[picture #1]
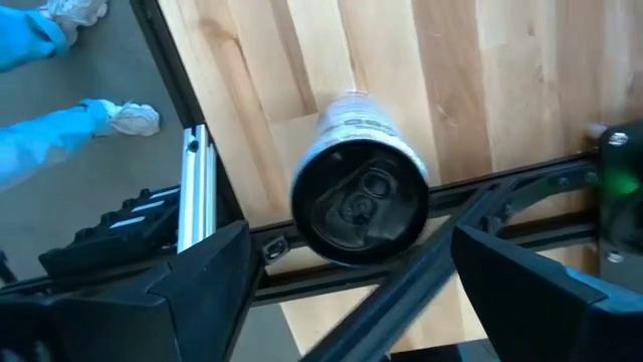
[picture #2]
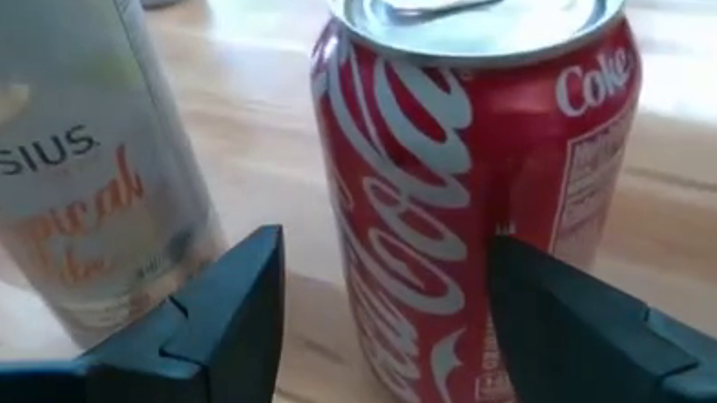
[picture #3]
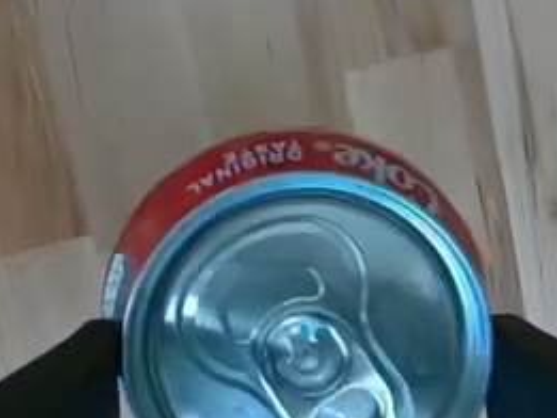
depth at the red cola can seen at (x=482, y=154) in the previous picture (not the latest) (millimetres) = 97
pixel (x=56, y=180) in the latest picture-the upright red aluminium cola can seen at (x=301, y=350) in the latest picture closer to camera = upright red aluminium cola can seen at (x=301, y=350) in the latest picture
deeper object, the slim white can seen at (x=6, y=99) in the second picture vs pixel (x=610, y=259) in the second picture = pixel (x=610, y=259) in the second picture
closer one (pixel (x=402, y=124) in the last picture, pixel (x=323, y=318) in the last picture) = pixel (x=323, y=318) in the last picture
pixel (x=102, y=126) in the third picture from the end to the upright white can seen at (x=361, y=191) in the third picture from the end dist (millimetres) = 1210
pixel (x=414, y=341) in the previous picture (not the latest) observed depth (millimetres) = 139
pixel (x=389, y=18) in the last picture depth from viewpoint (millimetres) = 217
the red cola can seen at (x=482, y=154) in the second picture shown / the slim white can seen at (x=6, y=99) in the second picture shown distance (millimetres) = 91
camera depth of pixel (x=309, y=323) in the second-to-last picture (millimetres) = 204
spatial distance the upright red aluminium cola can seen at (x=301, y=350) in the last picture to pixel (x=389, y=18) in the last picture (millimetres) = 143
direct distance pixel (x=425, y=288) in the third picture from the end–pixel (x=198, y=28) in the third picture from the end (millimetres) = 248
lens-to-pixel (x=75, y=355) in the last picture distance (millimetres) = 89
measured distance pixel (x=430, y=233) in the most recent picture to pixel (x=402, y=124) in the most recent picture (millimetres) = 125
